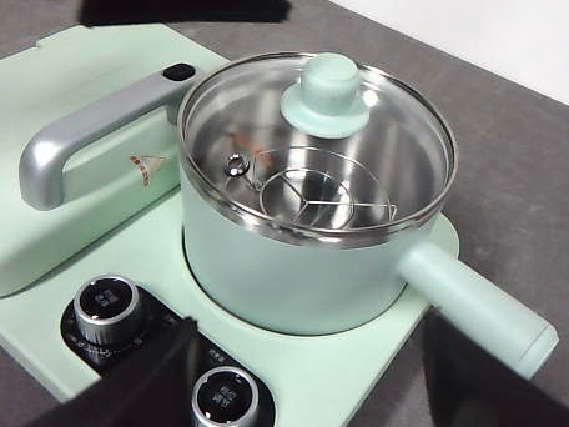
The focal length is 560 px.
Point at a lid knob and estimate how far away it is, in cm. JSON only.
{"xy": [322, 106], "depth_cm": 29.1}
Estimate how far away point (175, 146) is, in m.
0.382
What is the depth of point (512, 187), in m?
0.532
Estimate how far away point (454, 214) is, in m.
0.496
